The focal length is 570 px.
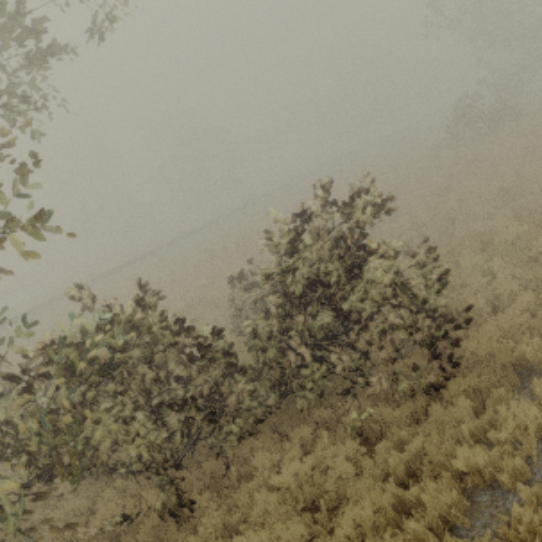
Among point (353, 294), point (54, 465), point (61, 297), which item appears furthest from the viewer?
point (61, 297)

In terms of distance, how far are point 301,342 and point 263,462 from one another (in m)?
1.97

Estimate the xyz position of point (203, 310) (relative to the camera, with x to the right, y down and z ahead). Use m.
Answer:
(-2.40, 1.40, 20.43)

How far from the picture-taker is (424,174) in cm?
2982

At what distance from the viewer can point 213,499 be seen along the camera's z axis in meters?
8.65

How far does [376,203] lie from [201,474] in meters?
5.57

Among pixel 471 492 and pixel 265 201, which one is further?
pixel 265 201

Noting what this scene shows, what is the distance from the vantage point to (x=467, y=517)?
6432 mm

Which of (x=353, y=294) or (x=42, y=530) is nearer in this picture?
(x=353, y=294)

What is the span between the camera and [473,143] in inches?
1367

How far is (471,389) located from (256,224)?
31080 millimetres

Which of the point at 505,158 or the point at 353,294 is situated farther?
the point at 505,158

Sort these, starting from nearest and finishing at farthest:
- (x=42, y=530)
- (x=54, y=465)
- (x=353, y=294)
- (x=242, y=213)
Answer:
(x=54, y=465), (x=353, y=294), (x=42, y=530), (x=242, y=213)

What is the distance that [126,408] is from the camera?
7.79m

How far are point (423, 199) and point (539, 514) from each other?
61.3ft

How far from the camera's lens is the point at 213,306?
20.0 m

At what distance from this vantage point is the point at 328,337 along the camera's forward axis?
1039cm

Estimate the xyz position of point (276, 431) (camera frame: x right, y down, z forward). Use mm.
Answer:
(108, 2955, 10523)
